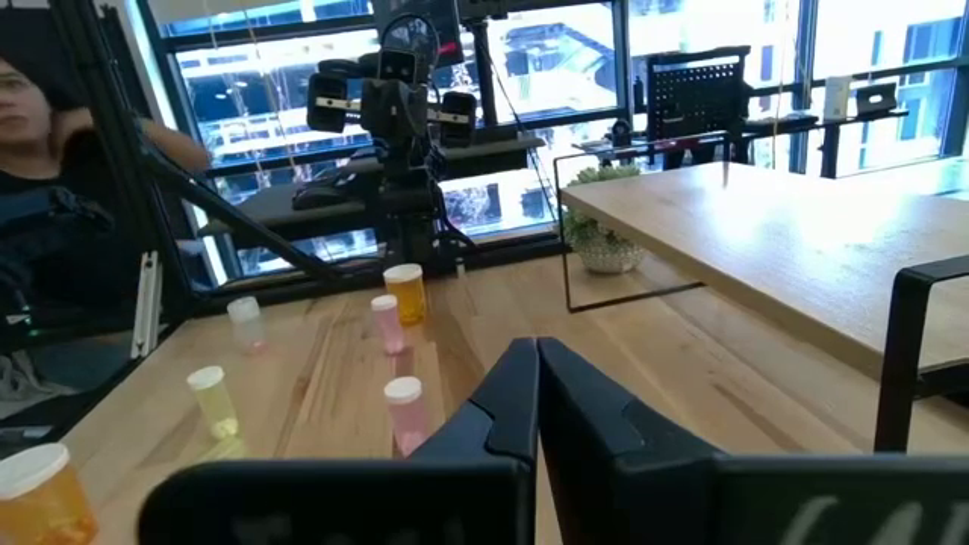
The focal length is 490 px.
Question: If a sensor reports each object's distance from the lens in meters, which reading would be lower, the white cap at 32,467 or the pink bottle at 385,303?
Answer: the white cap

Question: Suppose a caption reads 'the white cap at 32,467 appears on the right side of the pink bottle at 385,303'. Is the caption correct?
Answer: no

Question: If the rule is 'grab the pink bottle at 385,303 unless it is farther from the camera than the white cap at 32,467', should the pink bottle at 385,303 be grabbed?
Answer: no

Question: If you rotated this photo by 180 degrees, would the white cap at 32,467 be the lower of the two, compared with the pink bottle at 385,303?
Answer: no

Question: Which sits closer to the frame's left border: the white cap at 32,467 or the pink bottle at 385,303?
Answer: the white cap

